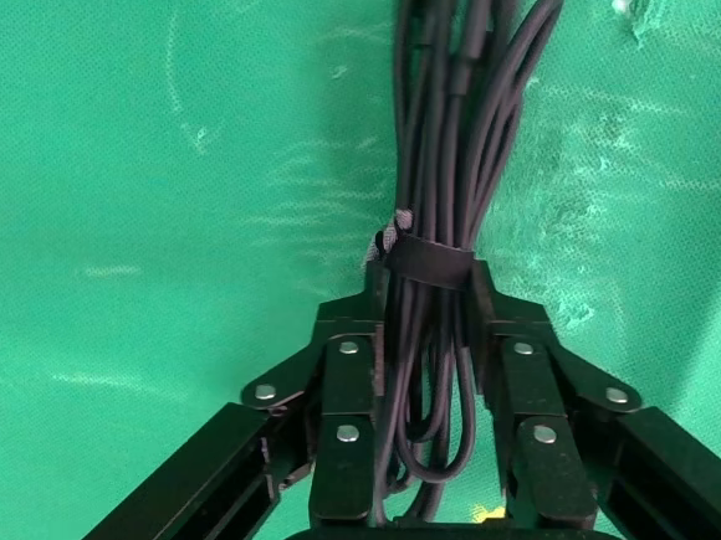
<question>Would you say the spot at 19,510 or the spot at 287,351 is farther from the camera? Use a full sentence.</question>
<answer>Looking at the spot at 19,510 and the spot at 287,351, the one further back is the spot at 19,510.</answer>
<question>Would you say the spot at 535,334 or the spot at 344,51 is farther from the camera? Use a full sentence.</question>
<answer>Looking at the spot at 535,334 and the spot at 344,51, the one further back is the spot at 344,51.</answer>
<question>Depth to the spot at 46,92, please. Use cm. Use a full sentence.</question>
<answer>Looking through the camera, the spot at 46,92 is about 17.9 centimeters away.</answer>
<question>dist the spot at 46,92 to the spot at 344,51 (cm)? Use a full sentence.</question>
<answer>distance from the spot at 46,92 to the spot at 344,51 is roughly 9.7 centimeters</answer>
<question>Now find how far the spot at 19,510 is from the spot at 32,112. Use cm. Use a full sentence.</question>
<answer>Between the spot at 32,112 and the spot at 19,510, the distance is 15.6 centimeters.</answer>
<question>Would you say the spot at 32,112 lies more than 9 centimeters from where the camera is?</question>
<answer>yes</answer>
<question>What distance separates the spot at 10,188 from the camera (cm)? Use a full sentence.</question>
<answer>The distance from the camera to the spot at 10,188 is 18.9 centimeters.</answer>
